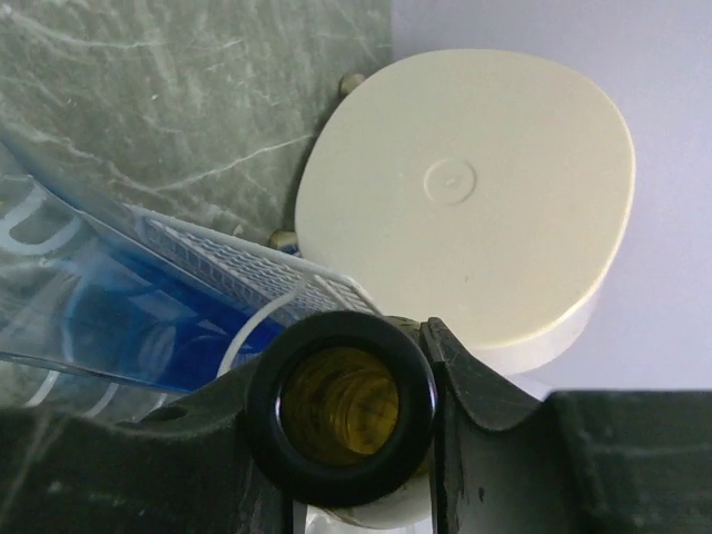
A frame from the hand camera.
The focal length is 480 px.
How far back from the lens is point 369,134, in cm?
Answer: Roughly 37.2 cm.
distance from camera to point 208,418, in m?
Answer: About 0.072 m.
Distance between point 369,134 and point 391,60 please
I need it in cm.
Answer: I get 15.8 cm.
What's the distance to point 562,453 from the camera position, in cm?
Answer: Somewhere near 3.6 cm.
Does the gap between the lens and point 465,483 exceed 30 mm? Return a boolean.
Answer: true
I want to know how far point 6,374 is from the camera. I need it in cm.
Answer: I'd say 24.2 cm.
